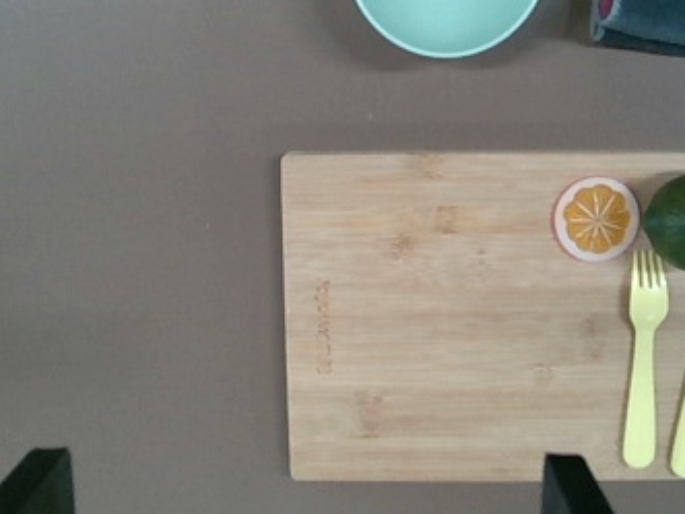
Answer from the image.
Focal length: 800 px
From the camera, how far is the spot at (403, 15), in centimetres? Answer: about 49.2 centimetres
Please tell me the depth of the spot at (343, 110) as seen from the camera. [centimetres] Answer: about 53.3 centimetres
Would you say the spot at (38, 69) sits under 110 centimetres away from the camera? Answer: yes
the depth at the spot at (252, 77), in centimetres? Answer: about 53.1 centimetres
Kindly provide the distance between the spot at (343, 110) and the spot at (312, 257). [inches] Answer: about 4.0 inches
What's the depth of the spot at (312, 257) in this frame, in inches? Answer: about 21.6 inches
